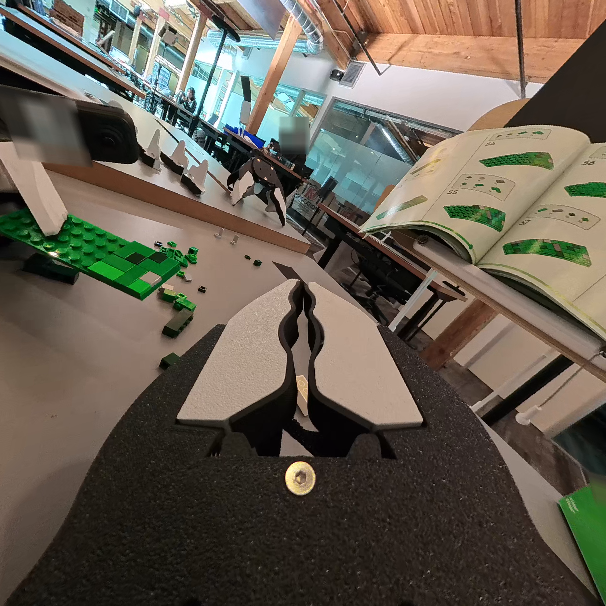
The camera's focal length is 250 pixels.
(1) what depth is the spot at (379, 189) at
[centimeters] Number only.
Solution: 437.4
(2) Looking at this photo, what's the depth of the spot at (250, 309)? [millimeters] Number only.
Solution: 103
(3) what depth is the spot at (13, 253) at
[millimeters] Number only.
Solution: 186
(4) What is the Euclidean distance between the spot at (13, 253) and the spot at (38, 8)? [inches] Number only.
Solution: 188.3
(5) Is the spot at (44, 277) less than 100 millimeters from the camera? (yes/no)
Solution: no
